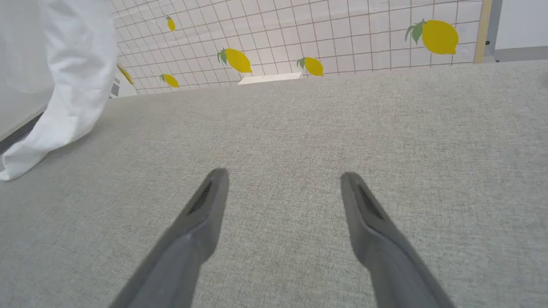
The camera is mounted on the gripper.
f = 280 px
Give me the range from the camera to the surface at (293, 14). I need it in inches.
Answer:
about 30.5 inches
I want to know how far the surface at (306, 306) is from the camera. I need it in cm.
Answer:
about 13.3 centimeters
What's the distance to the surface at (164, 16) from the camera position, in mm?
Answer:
about 933 millimeters
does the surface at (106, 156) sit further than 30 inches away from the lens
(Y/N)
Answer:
N
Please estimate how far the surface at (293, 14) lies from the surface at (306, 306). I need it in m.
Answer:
about 0.788 meters
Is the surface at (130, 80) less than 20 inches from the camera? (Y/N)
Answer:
N
